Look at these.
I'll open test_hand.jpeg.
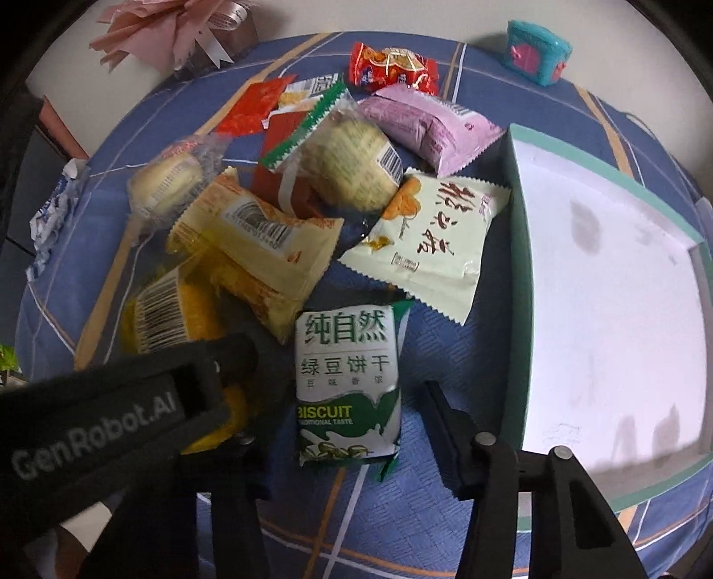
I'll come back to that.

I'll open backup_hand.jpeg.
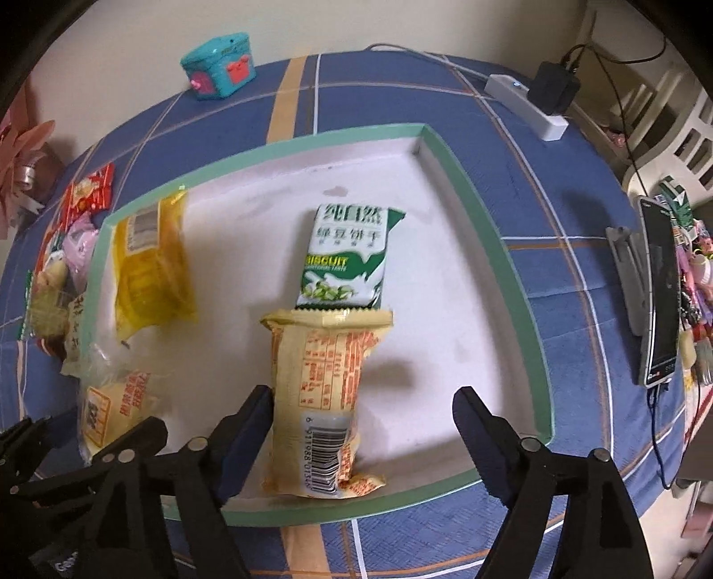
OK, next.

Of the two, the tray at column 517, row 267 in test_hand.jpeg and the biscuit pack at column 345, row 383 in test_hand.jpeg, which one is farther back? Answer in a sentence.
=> The tray is further.
